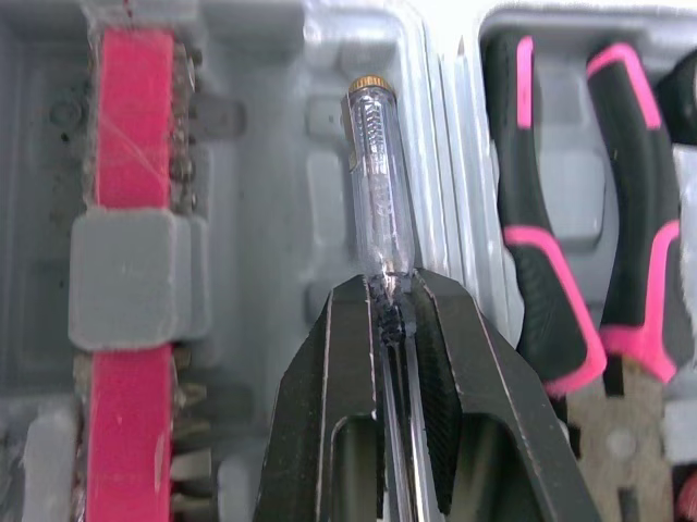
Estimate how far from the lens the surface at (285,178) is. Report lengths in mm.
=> I'd say 112 millimeters.
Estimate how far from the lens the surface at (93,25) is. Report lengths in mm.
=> I'd say 94 millimeters.
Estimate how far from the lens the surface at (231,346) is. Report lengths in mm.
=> I'd say 104 millimeters.
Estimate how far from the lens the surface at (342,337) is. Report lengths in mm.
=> I'd say 70 millimeters.
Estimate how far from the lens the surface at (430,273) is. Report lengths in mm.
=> I'd say 93 millimeters.
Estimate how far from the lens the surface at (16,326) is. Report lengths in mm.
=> I'd say 98 millimeters.
